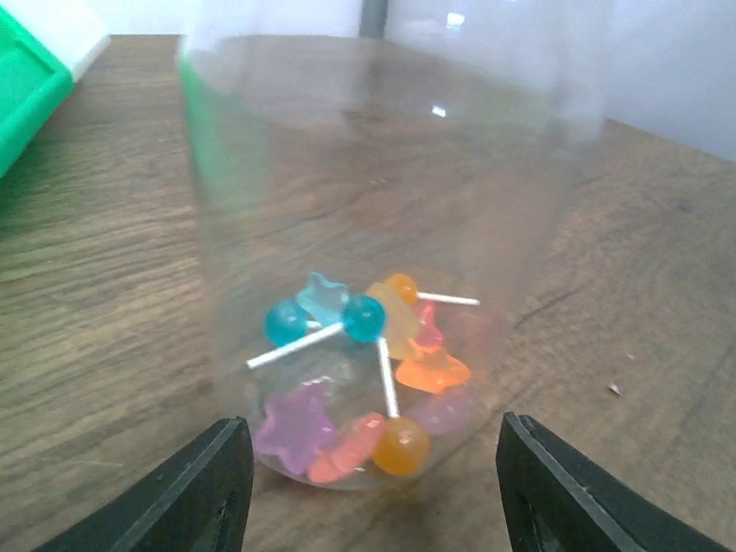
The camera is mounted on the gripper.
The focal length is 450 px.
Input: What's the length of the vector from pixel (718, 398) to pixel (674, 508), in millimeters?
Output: 58 millimeters
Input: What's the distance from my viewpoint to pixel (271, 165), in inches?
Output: 8.2 inches
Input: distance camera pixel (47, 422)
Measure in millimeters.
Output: 115 millimeters
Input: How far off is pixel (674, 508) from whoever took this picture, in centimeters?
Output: 12.1 centimeters
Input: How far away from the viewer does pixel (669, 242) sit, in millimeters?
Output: 251 millimeters
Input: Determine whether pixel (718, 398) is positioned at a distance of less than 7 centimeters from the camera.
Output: no
